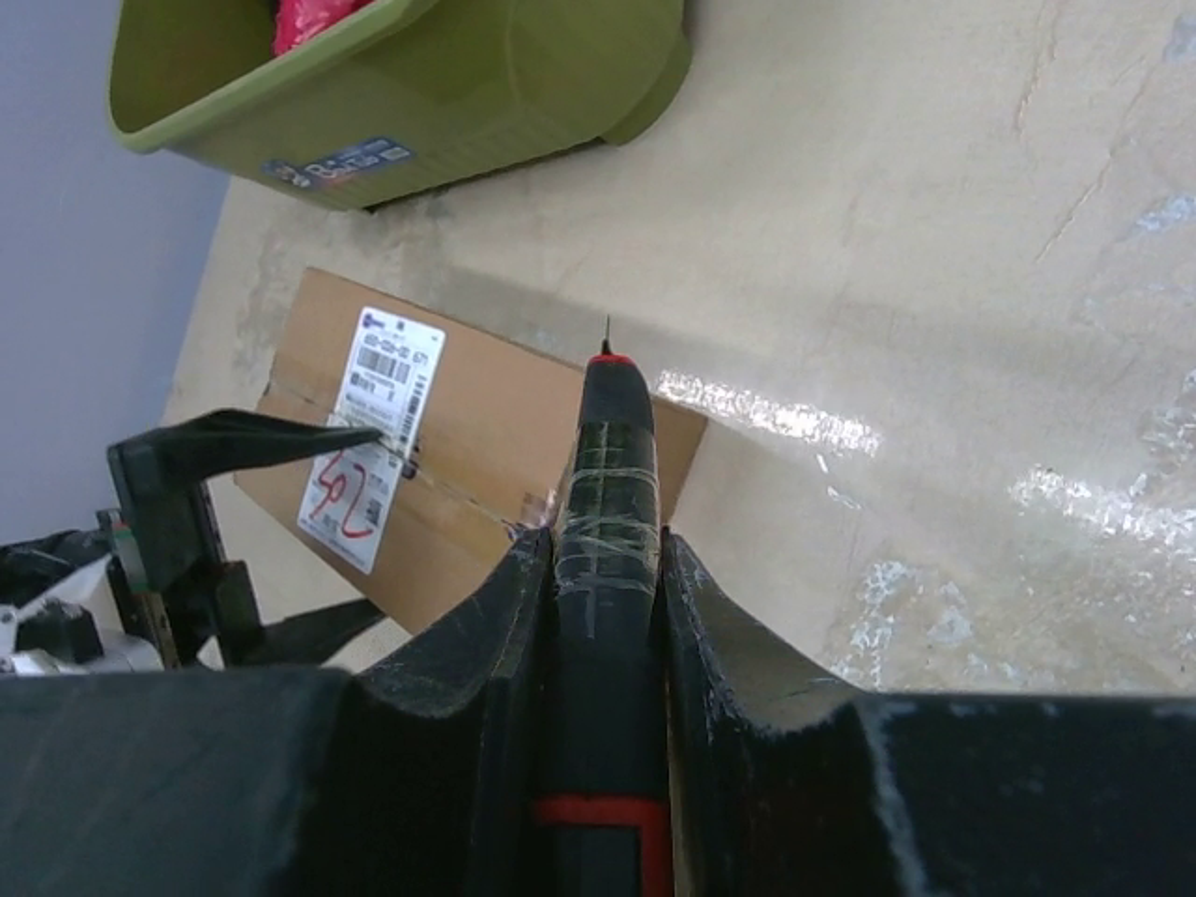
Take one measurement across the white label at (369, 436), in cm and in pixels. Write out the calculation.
Physical size ≈ 12.8 cm
Endpoints: (333, 550), (406, 321)
Apparent size = √((406 - 333)² + (550 - 321)²) = 240 px
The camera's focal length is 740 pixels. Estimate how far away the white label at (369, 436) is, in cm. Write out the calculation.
Depth = focal length · physical size / apparent size = 740 · 12.8 / 240 = 39.5 cm
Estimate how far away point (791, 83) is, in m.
0.377
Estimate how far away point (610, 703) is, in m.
0.100
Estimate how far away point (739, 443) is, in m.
0.366
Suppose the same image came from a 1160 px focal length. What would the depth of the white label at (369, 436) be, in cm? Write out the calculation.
Depth = focal length · physical size / apparent size = 1160 · 12.8 / 240 = 61.9 cm
